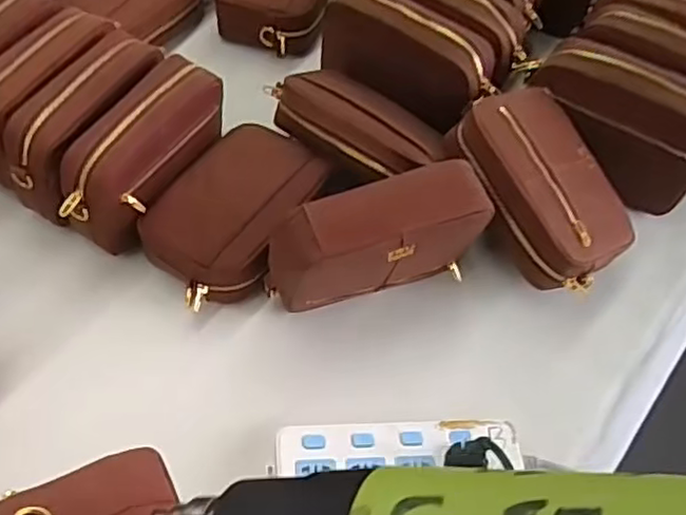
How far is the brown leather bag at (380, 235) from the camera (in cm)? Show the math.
Endpoints: (267, 277), (493, 206)
True span ≈ 21.5 cm
Span in pixels = √((493 - 267)² + (277 - 206)²) = 237 px
Focal length ≈ 690 px
Distance from the camera = focal length × true span / span in pixels = 690 × 21.5 / 237 = 62.6 cm
